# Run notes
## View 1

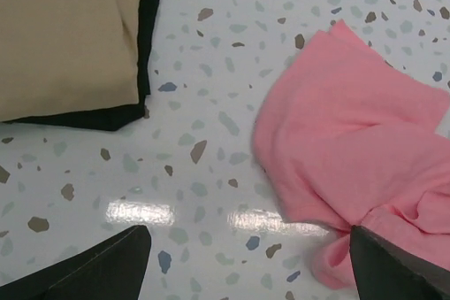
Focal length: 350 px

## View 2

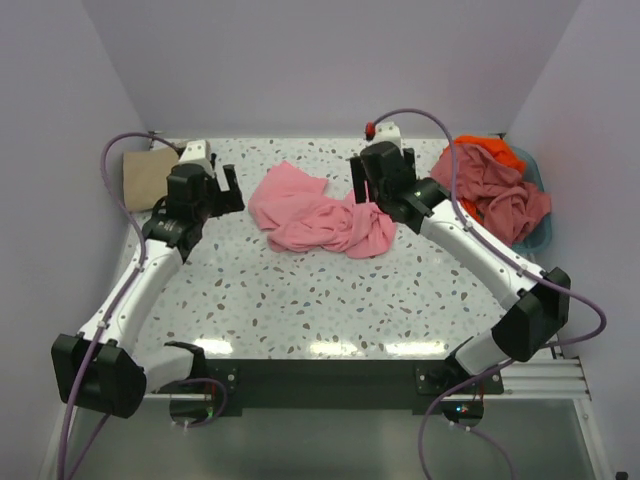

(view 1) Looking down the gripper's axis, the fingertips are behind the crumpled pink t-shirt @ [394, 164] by 183 mm.
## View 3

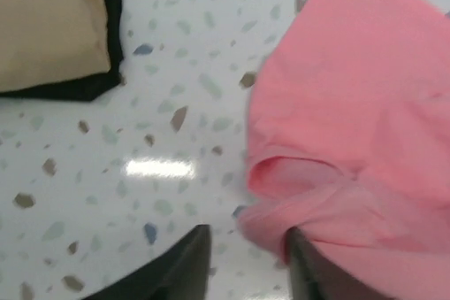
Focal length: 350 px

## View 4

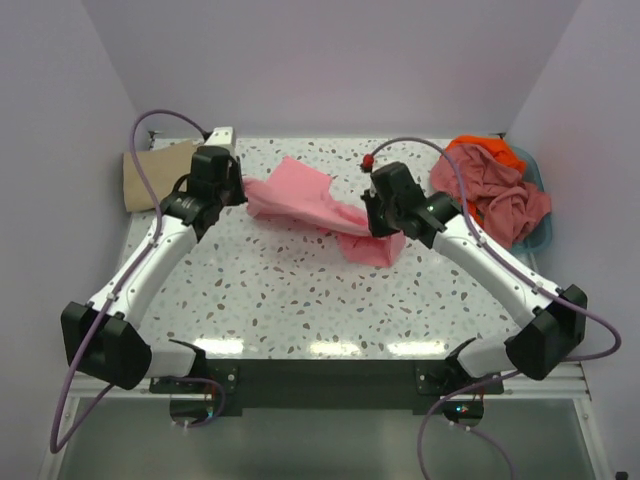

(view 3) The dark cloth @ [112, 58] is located 267 mm from the end effector's fingertips.
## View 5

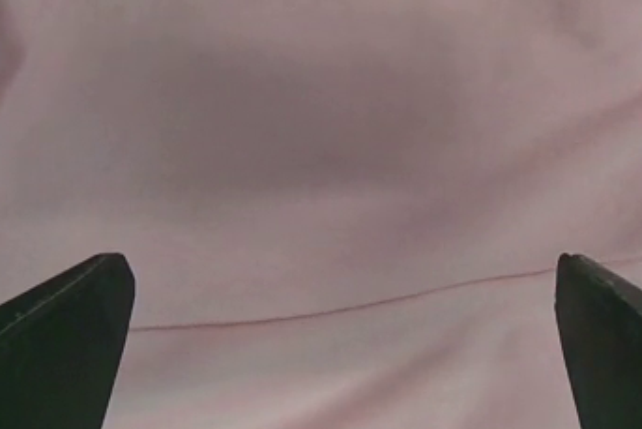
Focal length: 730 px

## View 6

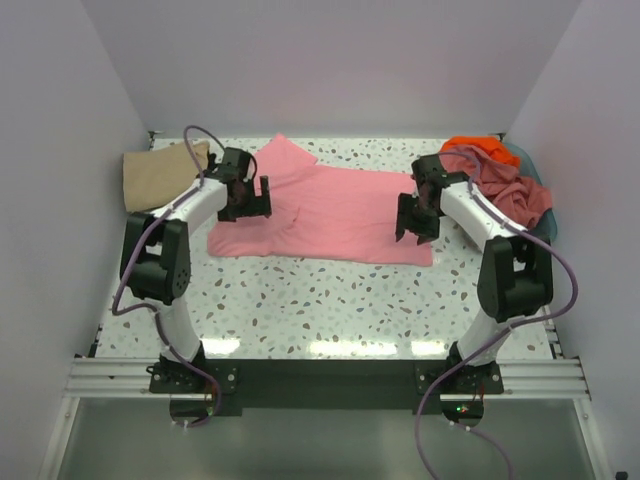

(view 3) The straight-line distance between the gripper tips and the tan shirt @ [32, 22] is 274 mm.
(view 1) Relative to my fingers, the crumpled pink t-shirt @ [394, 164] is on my right.
